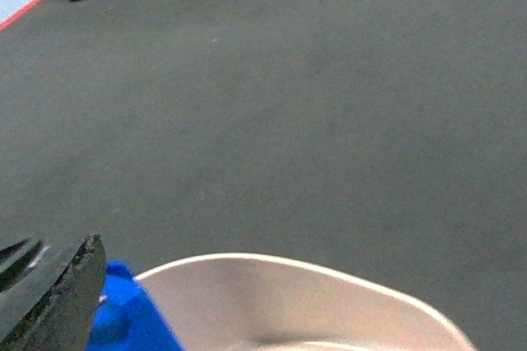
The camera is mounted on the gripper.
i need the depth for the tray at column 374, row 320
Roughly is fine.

25 centimetres

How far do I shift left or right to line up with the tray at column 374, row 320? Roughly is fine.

4 centimetres right

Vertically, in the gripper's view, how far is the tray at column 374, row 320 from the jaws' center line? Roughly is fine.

14 centimetres down

